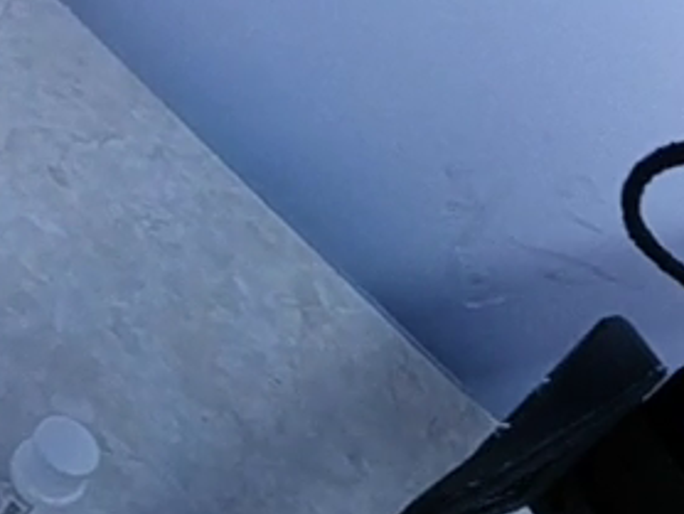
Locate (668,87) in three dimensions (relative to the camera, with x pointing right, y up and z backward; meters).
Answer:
(0.257, 0.139, -0.652)

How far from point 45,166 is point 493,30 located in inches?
14.46

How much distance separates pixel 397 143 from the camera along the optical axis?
0.747 metres

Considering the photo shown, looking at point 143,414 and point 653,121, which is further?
point 653,121

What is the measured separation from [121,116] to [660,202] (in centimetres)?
43.6

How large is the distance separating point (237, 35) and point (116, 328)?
0.370 metres

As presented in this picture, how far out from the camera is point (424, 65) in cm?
71.9

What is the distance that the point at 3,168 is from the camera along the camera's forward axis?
526mm

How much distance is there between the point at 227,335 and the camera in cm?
55.5

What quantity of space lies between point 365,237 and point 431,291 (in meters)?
0.077

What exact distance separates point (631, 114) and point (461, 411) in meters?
0.276

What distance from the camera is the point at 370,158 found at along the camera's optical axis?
29.88 inches

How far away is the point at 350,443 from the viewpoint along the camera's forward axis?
1.816 feet

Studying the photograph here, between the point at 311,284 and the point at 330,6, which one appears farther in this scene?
the point at 330,6

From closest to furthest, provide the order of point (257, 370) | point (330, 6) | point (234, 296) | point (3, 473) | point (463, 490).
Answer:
1. point (463, 490)
2. point (3, 473)
3. point (257, 370)
4. point (234, 296)
5. point (330, 6)

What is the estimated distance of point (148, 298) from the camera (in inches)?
20.79

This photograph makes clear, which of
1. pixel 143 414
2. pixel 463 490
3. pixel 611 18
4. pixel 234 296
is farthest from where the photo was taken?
pixel 611 18

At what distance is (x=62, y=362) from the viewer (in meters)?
0.445

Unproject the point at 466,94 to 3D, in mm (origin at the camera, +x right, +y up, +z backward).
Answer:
(102, 136, -714)

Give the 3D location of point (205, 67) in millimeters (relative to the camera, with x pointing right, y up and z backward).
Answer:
(-128, 176, -791)

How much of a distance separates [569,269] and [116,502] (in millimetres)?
454

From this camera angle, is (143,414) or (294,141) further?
(294,141)

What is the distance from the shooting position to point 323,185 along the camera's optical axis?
2.562ft
